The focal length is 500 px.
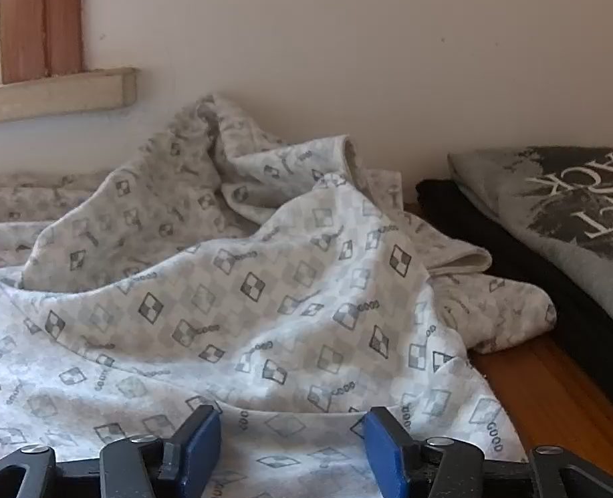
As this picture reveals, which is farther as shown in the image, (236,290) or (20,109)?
(20,109)

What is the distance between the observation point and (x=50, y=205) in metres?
0.32

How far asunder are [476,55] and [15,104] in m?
0.36

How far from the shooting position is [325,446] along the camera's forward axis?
0.13 metres

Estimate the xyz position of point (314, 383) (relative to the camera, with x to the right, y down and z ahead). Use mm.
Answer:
(3, 44, 159)

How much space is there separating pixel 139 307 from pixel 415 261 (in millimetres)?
108

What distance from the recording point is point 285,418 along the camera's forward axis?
4.99 inches

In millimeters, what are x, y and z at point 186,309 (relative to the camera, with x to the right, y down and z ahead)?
(-47, 23, 191)

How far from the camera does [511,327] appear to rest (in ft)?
0.68

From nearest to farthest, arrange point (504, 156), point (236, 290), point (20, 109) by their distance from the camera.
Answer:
1. point (236, 290)
2. point (20, 109)
3. point (504, 156)

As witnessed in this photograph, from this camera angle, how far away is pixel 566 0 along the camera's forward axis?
378mm

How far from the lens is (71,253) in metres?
0.23

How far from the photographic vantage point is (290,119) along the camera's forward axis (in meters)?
0.38

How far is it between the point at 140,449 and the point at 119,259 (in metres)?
0.18

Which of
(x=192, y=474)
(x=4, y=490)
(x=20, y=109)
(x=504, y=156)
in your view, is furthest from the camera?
(x=504, y=156)

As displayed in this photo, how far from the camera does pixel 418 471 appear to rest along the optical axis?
89 mm

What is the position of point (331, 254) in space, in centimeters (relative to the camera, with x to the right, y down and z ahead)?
(1.0, 0.2, 20.3)

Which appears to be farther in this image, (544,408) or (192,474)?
(544,408)

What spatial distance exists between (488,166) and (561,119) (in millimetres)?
124

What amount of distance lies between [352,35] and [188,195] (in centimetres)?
18.1

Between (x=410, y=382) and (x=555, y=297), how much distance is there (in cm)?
13.1

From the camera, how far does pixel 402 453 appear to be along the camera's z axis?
0.307 ft

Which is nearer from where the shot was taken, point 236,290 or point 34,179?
point 236,290
